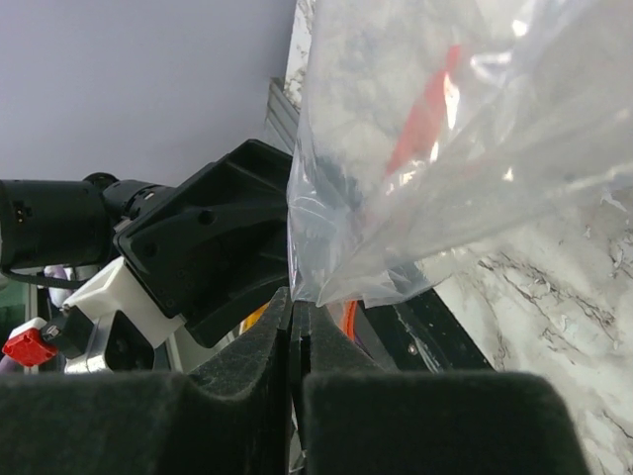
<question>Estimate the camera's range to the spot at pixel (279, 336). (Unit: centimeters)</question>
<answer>9.6 cm</answer>
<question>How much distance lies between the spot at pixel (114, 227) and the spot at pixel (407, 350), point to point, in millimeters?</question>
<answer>326 mm</answer>
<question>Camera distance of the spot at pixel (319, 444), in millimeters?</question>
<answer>30 mm</answer>
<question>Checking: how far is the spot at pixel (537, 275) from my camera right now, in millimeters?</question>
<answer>311 mm</answer>
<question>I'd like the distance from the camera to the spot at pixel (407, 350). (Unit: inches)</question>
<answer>18.5 in</answer>
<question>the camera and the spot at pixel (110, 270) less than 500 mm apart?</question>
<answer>yes</answer>
